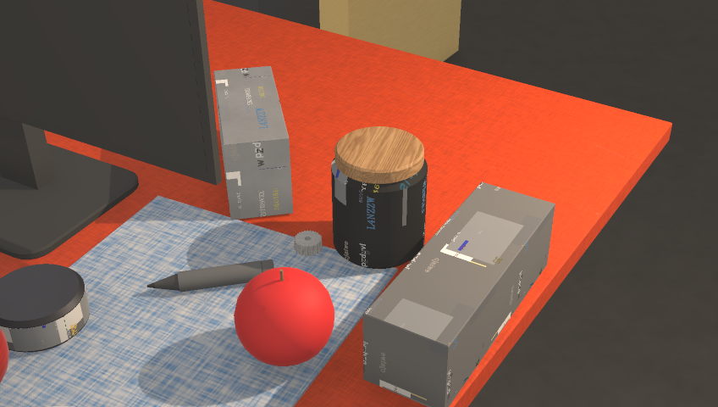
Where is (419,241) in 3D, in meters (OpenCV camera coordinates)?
(0.057, 0.036, 0.869)

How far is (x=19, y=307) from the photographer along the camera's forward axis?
77.1 centimetres

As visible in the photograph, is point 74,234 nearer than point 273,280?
No

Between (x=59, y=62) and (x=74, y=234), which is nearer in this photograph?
(x=59, y=62)

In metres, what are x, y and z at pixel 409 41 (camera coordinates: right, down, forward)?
(0.139, -0.446, 2.532)

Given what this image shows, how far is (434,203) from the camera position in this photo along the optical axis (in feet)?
3.159

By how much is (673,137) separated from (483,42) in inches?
28.89

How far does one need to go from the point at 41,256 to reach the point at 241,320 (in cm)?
27.1

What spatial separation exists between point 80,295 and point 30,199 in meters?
0.215

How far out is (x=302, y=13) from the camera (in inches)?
121.23

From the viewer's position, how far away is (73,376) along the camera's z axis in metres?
0.752

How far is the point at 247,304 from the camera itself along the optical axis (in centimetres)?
72.7

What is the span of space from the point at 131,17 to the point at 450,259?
33.2 cm

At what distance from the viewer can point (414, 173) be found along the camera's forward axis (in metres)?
0.822

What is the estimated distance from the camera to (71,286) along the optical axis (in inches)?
31.25

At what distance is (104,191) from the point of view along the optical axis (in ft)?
3.179

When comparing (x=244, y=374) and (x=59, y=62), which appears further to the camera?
(x=59, y=62)
